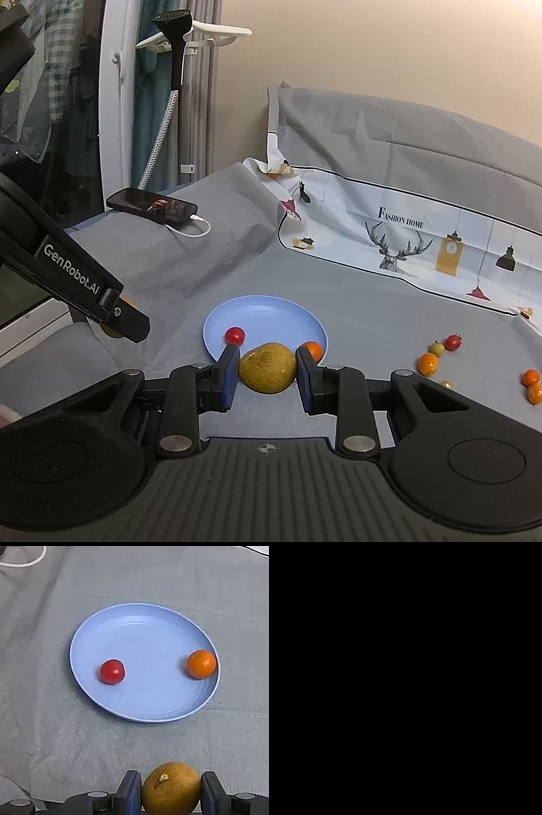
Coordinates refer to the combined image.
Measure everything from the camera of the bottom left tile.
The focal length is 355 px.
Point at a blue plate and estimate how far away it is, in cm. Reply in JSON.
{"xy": [134, 704], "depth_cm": 42.6}
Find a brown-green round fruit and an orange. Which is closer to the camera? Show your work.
Brown-green round fruit: pixel (170, 791), depth ≈ 12.9 cm
Orange: pixel (201, 664), depth ≈ 45.2 cm
Comparison: 12.9 < 45.2
Answer: brown-green round fruit
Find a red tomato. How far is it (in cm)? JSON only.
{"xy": [111, 671], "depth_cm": 42.2}
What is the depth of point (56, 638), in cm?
45.4
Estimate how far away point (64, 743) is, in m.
0.38
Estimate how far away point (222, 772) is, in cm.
40.7
